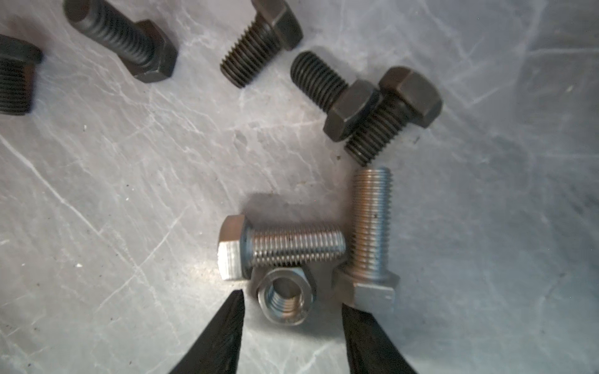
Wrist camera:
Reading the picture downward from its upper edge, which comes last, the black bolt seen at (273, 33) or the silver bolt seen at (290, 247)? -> the silver bolt
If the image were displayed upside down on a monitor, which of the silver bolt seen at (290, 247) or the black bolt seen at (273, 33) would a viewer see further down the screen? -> the black bolt
